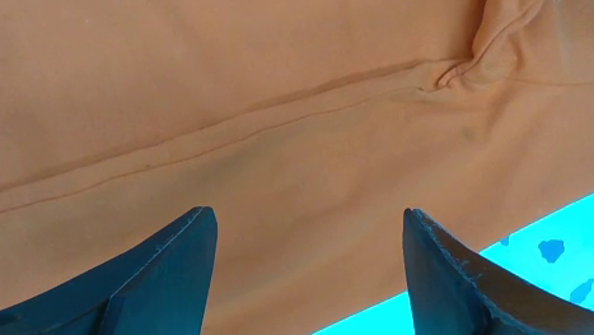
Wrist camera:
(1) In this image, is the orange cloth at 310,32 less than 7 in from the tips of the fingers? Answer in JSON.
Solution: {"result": true}
